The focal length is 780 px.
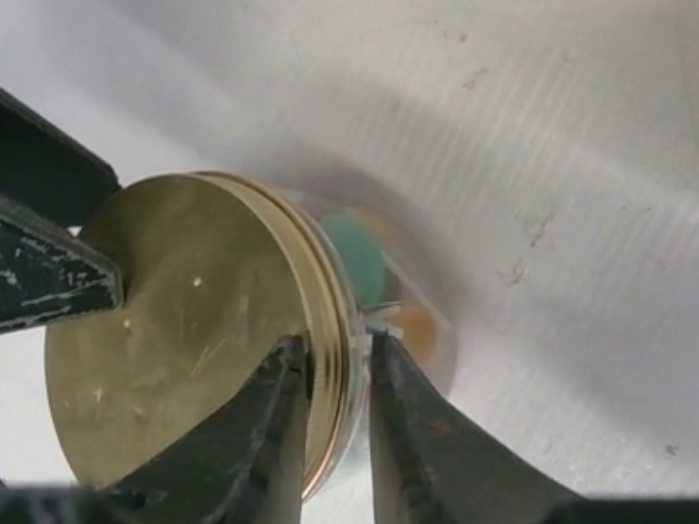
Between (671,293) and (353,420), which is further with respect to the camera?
(671,293)

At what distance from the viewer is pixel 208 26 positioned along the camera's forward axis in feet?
0.824

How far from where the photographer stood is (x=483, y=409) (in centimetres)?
20.7

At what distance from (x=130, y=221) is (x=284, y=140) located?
7.0 cm

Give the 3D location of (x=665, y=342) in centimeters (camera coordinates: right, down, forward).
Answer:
(7.4, 1.9, 18.2)

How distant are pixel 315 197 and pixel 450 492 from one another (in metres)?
0.162

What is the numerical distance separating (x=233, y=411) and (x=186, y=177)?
81 mm

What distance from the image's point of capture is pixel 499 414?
204mm

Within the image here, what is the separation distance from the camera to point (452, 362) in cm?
21.1

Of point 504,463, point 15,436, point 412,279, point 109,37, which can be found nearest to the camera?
point 504,463

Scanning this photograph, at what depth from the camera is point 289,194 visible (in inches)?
9.27

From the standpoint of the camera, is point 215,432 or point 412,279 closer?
point 215,432

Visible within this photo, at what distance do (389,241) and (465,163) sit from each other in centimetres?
3.1

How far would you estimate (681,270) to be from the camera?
0.180m

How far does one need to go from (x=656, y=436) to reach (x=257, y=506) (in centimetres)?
13.9

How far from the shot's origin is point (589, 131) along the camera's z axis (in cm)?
18.9

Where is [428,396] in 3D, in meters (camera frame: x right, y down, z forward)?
(0.011, 0.019, 0.111)

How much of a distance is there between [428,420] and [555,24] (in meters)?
0.128

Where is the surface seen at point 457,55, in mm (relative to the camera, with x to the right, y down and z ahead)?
(29, -55, 206)

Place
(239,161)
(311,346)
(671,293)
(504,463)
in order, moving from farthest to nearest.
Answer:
(239,161) > (671,293) > (311,346) > (504,463)

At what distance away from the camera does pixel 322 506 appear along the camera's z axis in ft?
0.770

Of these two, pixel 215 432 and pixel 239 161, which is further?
pixel 239 161

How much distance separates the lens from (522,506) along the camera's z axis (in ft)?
0.237
